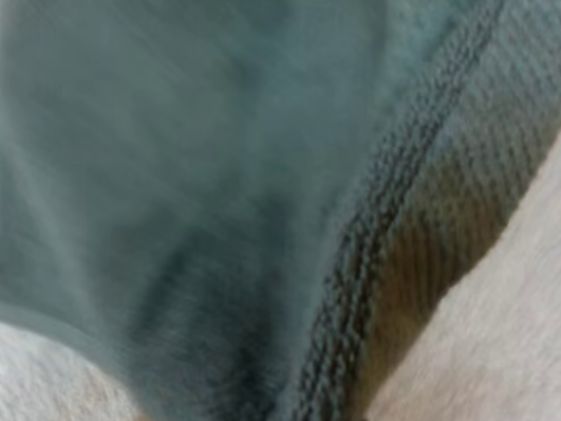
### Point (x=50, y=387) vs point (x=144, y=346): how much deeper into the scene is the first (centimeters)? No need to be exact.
6

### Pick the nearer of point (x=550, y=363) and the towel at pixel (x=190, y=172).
towel at pixel (x=190, y=172)

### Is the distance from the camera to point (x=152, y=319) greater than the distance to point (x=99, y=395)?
No.

